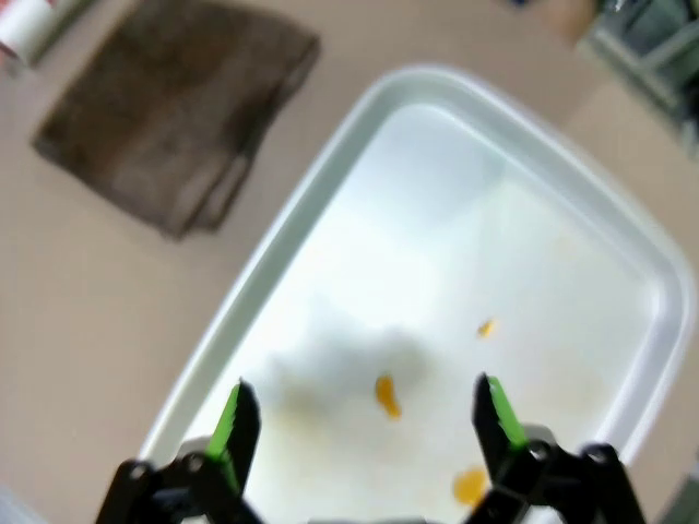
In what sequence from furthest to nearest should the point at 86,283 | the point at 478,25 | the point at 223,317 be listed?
the point at 478,25
the point at 86,283
the point at 223,317

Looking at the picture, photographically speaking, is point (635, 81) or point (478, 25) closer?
point (478, 25)

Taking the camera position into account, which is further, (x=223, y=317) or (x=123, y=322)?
(x=123, y=322)

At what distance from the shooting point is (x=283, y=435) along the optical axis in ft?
0.750

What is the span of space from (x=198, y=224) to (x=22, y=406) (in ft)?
0.689

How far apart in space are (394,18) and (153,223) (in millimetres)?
223

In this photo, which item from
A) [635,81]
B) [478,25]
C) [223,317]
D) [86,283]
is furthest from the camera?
[635,81]

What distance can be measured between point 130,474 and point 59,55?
0.335 meters

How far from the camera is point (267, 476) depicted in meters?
0.227

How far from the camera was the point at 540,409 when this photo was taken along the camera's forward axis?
9.50 inches

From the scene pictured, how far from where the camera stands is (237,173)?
0.226 metres

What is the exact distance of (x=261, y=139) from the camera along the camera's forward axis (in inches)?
9.39

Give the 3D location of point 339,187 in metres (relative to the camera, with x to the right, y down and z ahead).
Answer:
(-0.006, -0.050, 0.237)

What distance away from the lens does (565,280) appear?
0.247 meters

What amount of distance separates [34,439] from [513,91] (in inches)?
17.80

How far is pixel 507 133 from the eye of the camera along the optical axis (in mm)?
239

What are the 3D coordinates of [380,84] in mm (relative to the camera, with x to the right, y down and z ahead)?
(18, -111, 220)

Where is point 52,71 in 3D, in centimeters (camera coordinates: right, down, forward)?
(-24.4, -16.3, 23.1)

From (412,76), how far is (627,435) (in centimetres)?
29.7

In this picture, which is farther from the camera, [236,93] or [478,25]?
[478,25]

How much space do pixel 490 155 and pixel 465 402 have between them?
0.535 feet

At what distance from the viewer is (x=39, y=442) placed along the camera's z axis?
0.217 metres

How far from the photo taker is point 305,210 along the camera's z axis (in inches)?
8.70
